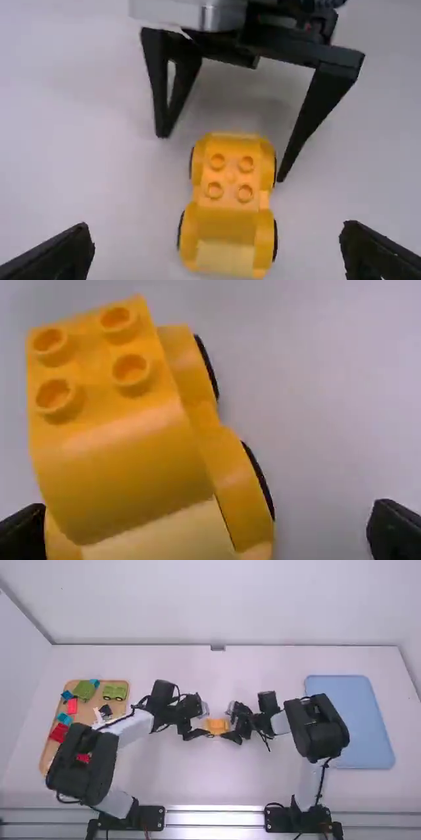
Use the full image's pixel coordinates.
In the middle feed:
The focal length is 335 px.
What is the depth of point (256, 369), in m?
0.144
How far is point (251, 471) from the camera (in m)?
0.087
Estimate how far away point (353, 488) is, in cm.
11.3
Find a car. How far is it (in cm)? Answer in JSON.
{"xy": [132, 446], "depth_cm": 6.9}
